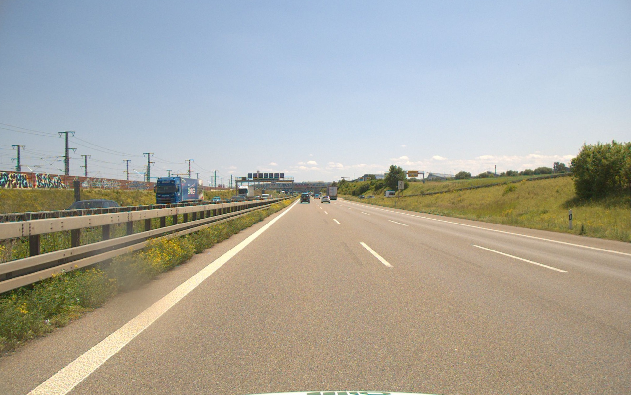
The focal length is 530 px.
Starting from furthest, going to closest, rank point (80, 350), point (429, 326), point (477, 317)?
point (477, 317) → point (429, 326) → point (80, 350)

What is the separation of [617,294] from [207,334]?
6.72 metres

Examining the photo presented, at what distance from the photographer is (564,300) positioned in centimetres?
803

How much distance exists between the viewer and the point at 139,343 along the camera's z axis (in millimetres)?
5428

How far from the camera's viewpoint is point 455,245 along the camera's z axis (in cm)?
1711

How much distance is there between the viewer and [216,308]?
285 inches

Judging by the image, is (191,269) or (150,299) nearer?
(150,299)

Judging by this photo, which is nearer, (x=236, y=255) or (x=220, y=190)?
(x=236, y=255)

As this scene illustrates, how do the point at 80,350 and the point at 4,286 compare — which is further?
the point at 4,286

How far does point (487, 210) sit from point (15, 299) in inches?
1823

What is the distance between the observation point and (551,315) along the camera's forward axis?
6959 mm

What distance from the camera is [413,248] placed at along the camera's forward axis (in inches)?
620

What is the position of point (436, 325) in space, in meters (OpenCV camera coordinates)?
(1.40, 1.50, 6.40)

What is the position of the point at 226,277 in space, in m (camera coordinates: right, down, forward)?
(-1.75, 1.48, 9.86)

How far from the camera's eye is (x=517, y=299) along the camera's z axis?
803cm

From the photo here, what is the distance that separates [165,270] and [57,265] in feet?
11.3

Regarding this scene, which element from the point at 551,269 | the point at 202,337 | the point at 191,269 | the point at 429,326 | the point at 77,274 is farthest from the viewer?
the point at 551,269

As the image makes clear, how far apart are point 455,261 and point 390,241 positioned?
573 cm

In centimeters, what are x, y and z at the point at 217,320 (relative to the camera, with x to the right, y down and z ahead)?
(-127, 146, 649)

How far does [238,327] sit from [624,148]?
38324 millimetres

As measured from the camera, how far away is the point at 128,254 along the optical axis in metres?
9.12

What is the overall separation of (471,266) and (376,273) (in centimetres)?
253

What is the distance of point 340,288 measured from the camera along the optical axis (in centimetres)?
894
